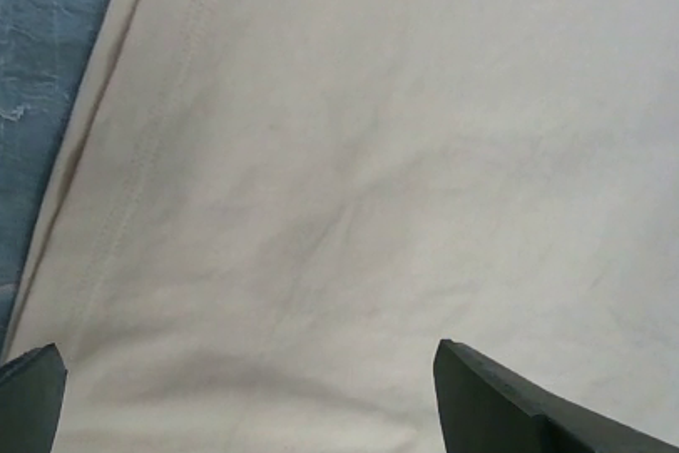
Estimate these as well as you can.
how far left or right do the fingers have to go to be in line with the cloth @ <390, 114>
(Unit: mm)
To line the gripper up with the cloth @ <390, 114>, it needs to move 58 mm right.

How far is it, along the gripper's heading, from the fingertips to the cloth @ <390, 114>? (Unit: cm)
Looking down the gripper's axis, the fingertips are behind the cloth @ <390, 114> by 14.2 cm.

